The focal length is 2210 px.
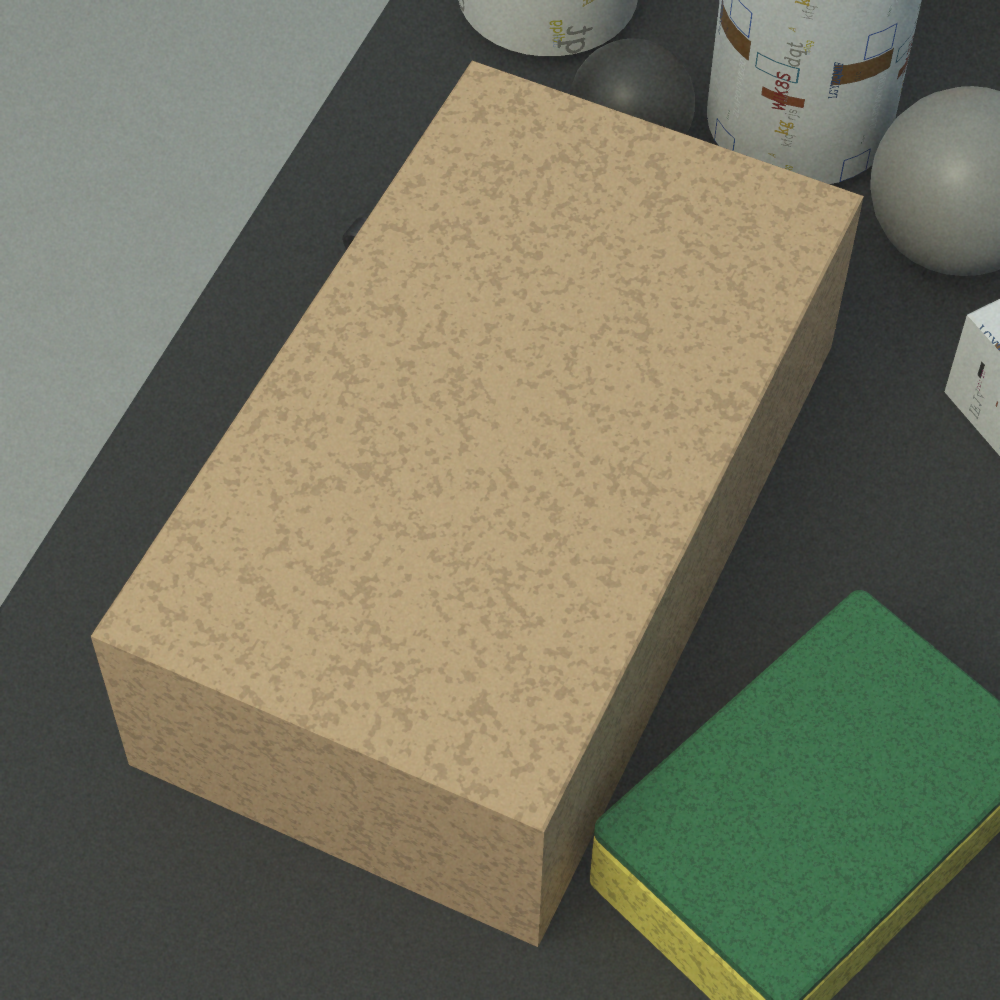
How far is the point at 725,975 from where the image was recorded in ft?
1.752

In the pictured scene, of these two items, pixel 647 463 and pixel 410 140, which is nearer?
pixel 647 463

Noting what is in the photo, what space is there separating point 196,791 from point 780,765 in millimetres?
153

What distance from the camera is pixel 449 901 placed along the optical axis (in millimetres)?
563

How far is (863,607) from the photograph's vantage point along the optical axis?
57.7cm

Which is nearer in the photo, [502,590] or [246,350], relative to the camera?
[502,590]

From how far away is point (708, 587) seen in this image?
2.000 ft

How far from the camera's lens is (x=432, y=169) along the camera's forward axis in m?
0.613

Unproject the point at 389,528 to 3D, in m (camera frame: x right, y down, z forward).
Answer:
(-0.027, 0.007, 0.548)

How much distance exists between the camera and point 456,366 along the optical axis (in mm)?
576

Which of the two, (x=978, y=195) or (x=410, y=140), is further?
(x=410, y=140)

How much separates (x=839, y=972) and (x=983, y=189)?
9.32 inches

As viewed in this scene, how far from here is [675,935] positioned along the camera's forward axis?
544mm

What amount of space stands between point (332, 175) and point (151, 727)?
220mm

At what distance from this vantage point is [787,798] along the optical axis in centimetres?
54.7

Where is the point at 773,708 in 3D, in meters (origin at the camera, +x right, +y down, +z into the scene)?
(0.069, 0.053, 0.561)

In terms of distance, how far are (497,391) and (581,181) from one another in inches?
2.99
